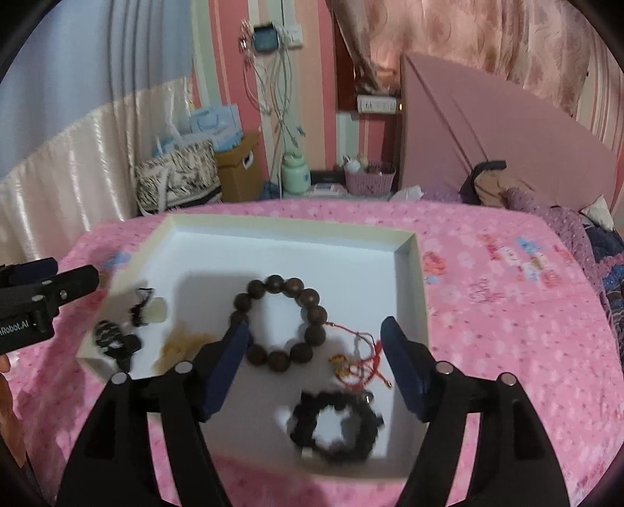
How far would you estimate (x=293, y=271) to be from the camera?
10.24 inches

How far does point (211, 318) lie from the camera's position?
0.222 m

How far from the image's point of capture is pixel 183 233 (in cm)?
31.4

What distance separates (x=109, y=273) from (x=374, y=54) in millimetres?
972

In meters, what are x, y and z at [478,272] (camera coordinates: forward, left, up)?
(0.233, -0.194, -0.020)

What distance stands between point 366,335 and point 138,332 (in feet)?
0.797

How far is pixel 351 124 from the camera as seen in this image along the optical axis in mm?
825

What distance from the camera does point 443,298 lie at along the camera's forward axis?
222 millimetres

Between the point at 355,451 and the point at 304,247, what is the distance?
22.0 cm

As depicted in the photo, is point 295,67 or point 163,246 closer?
point 163,246

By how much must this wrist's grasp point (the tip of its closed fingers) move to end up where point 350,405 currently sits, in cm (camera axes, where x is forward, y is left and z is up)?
(1.8, -2.6, -7.0)

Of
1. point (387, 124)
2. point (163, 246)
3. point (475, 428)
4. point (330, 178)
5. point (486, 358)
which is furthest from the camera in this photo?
point (330, 178)

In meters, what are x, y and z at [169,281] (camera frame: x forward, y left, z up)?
(0.257, 0.176, -0.031)

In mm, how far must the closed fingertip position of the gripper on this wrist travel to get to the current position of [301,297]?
91

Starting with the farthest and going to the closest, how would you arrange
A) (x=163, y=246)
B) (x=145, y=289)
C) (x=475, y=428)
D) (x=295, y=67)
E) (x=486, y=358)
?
(x=295, y=67), (x=163, y=246), (x=145, y=289), (x=486, y=358), (x=475, y=428)

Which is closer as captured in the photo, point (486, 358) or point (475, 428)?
point (475, 428)

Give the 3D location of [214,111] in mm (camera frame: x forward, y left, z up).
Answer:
(721, 362, 533)

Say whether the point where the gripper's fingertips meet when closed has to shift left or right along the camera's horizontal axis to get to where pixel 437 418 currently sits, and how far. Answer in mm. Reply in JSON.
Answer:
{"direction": "right", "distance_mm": 32}

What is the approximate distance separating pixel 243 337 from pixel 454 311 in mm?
206

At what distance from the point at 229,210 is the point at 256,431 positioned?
0.294 meters

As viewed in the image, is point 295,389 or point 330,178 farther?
point 330,178

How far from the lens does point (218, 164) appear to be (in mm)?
659

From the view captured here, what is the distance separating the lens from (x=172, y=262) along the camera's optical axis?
279 millimetres

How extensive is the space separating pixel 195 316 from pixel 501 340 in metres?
0.315

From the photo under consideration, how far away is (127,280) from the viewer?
0.230 metres

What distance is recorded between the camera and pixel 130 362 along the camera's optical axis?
0.177 meters

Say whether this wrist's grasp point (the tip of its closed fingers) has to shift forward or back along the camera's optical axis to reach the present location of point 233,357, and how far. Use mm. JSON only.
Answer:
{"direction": "back", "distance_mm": 40}
